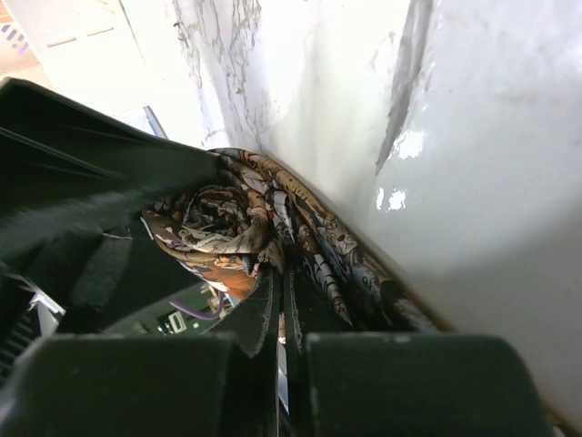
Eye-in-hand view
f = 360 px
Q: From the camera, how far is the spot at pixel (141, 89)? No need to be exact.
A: Close to 39 cm.
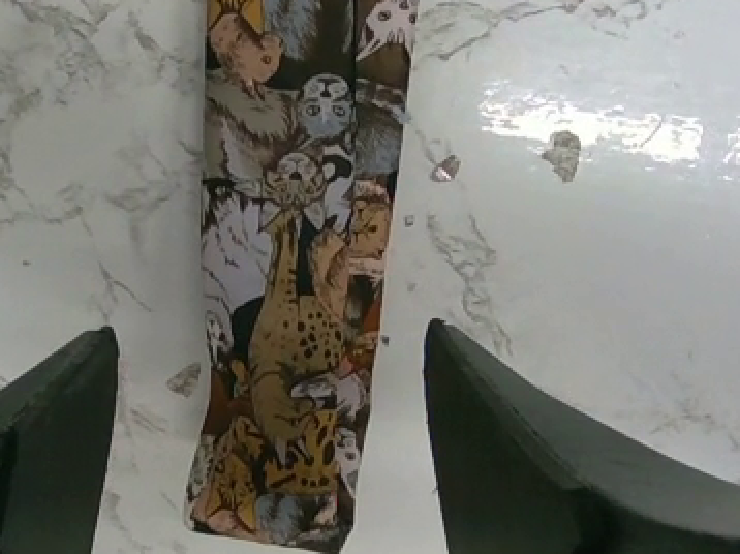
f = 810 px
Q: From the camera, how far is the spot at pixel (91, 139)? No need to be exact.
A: Close to 18 cm.
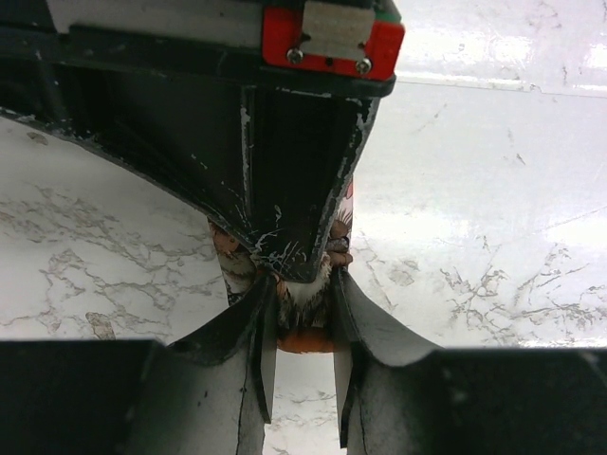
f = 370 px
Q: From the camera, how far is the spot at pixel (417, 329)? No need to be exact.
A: Close to 17 cm.
